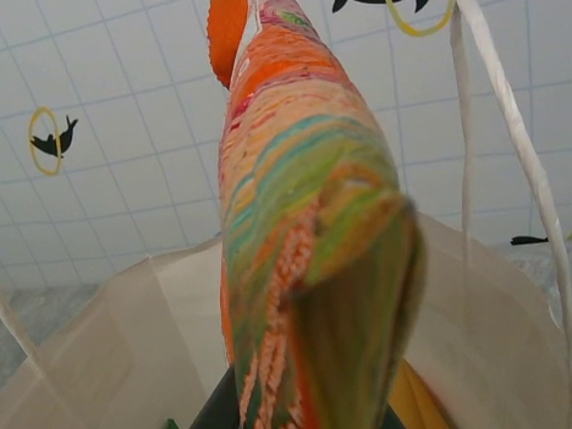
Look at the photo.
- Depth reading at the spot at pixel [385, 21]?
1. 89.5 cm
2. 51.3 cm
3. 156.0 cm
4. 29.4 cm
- 2.
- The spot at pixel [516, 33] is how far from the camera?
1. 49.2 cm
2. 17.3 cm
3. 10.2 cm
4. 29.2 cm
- 1.
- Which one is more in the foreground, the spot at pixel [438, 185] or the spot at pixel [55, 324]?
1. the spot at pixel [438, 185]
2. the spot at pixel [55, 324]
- 1.
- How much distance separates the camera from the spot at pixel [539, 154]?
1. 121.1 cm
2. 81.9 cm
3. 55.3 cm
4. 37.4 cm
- 3.
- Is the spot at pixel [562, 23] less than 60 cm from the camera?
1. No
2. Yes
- 2.
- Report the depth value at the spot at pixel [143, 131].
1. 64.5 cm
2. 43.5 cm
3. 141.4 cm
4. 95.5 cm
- 1.
